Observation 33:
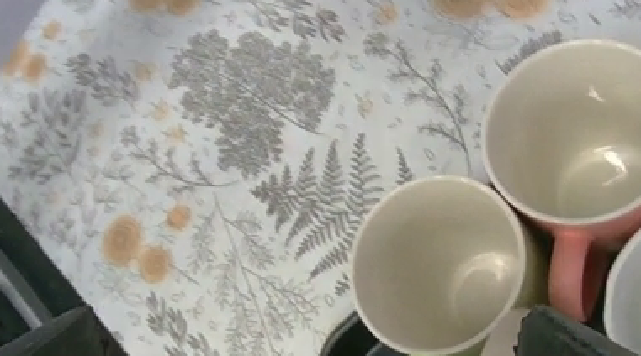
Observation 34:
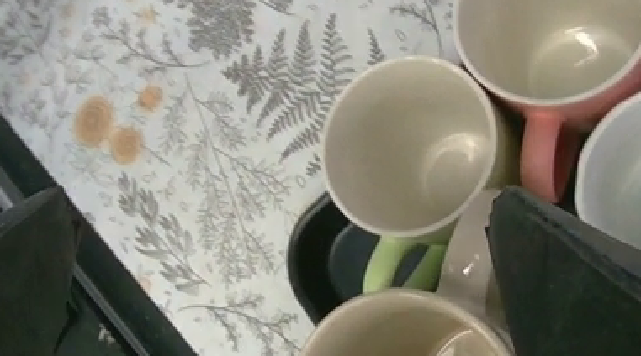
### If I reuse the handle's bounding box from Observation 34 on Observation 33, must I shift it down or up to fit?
Down.

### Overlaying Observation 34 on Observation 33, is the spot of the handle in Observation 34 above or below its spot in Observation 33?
Above.

